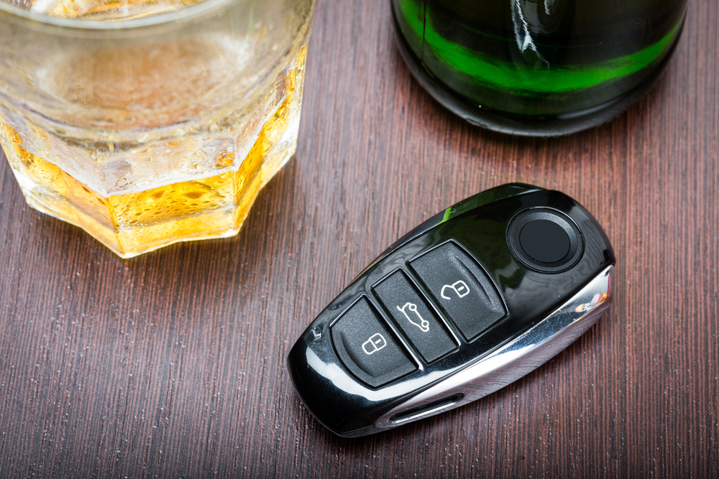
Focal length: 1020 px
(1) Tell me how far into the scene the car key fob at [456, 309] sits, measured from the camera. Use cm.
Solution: Roughly 20.4 cm
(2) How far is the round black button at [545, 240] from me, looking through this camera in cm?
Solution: Roughly 21.1 cm
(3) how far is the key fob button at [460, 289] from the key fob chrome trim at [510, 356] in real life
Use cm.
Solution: Roughly 1.7 cm
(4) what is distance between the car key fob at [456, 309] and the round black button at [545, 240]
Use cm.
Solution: Roughly 2.5 cm
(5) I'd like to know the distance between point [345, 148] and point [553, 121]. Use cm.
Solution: Roughly 4.8 cm
